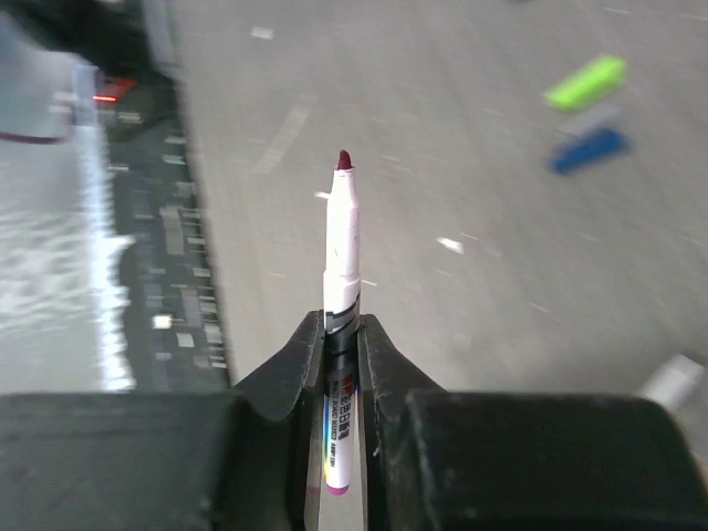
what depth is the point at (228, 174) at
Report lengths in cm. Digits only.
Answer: 38.7
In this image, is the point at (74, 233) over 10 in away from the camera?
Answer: yes
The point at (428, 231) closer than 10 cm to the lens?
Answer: no
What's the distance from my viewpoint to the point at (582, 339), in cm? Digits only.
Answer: 24.9
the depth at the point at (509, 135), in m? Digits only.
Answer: 0.290
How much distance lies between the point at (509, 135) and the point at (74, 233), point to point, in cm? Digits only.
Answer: 43.2
